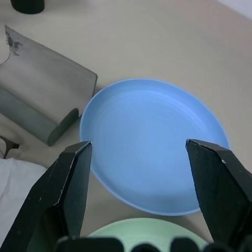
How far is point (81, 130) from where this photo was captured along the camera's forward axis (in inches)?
8.93

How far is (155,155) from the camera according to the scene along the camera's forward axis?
0.258 meters

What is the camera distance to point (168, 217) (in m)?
0.219

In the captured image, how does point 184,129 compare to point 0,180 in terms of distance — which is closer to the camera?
point 0,180

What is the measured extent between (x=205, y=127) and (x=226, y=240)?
0.792ft

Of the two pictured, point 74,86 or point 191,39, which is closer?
point 74,86

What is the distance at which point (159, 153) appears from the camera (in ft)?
0.856

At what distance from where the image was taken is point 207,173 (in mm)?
83

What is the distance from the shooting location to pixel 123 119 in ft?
0.905

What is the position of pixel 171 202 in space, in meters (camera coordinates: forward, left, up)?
(0.217, -0.047, -0.080)

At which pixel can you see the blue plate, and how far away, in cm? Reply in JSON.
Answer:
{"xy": [155, 141], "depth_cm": 27.0}

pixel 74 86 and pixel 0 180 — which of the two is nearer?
pixel 0 180

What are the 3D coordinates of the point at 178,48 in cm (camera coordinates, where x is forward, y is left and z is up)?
(41.0, -10.2, 15.2)

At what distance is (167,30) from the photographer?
443 mm

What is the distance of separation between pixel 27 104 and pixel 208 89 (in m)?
0.283

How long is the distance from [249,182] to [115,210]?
165 millimetres

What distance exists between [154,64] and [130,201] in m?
0.245

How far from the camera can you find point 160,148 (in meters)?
0.266
